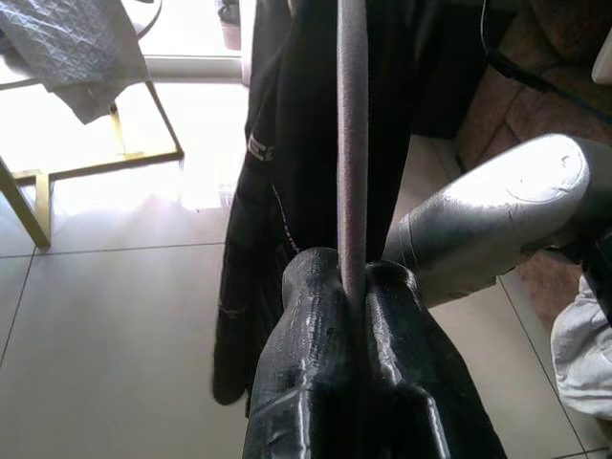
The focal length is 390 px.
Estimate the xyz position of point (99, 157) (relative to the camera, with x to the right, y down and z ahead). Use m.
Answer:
(-0.588, -0.214, 1.084)

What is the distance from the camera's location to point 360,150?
75 mm

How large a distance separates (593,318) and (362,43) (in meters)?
0.850

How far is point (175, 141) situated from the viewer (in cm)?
110.1

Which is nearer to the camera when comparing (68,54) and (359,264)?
(359,264)

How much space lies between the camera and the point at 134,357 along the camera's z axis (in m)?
0.832

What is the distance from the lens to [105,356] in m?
0.827

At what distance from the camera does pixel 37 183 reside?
995mm

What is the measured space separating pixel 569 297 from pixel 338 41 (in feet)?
3.061

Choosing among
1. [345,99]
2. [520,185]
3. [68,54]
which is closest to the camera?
[345,99]

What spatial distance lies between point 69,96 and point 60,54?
6.1 centimetres

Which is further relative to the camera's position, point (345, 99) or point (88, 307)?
point (88, 307)

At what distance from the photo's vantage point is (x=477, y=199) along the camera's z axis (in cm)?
29.3

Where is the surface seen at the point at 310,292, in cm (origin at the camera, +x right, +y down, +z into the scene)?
(0.0, 1.1, 7.4)

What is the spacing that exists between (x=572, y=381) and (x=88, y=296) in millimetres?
1032

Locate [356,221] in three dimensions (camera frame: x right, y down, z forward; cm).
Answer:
(0.8, -0.2, 7.5)

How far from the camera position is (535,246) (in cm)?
28.7

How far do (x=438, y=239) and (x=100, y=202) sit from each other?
957 millimetres

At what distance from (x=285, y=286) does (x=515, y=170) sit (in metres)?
0.261

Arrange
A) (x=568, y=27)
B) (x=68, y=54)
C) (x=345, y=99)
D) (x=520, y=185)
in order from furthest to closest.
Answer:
(x=568, y=27) → (x=68, y=54) → (x=520, y=185) → (x=345, y=99)

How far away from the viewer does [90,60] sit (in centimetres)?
62.3

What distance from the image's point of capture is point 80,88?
2.012ft

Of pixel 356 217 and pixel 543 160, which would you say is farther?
pixel 543 160
